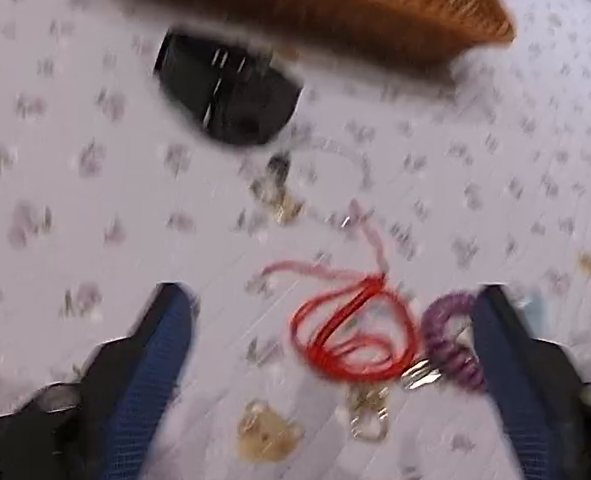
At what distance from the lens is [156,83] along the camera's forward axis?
249 mm

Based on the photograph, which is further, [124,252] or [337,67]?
[337,67]

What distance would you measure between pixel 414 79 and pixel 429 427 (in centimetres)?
24.3

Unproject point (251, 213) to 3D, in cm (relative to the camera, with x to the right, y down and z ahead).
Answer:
(-1.9, -1.1, 22.9)

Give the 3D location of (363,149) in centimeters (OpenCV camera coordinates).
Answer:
(3.8, -5.0, 28.6)

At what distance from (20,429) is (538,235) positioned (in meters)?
0.29

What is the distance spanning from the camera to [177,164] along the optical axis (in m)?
0.23

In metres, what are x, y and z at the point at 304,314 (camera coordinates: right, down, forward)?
(0.004, 0.030, 0.210)

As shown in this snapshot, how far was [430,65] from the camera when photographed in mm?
354

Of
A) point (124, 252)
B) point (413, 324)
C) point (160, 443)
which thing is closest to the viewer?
point (160, 443)

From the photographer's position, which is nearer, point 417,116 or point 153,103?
point 153,103

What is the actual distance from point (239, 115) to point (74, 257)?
0.328 ft

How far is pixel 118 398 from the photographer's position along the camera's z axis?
81 mm

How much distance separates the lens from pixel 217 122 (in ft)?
0.77

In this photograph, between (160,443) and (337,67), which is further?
(337,67)

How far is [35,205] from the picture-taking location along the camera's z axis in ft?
0.61

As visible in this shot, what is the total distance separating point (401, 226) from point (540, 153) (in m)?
0.16

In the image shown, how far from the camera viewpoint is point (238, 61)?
0.25m

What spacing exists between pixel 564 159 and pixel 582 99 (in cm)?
13.9

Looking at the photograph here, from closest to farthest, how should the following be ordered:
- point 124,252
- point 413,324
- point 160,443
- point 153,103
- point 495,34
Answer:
1. point 160,443
2. point 124,252
3. point 413,324
4. point 153,103
5. point 495,34

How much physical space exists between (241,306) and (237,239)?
0.102 ft

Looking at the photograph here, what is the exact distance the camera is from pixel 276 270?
0.712 ft

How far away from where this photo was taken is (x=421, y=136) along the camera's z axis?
0.31m
